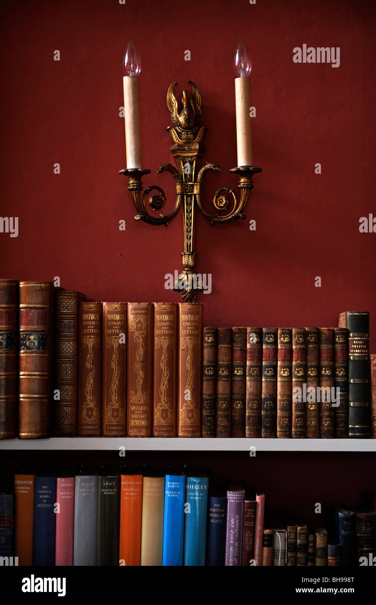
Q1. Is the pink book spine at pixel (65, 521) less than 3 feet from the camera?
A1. no

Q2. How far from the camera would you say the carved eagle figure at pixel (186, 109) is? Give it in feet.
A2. 5.2 feet

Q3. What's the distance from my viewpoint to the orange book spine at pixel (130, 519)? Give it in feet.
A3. 4.7 feet

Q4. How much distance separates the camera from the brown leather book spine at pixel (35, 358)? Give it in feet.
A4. 4.6 feet

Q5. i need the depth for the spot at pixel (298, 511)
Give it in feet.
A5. 5.2 feet

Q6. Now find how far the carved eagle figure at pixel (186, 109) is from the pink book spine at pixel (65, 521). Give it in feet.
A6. 2.6 feet

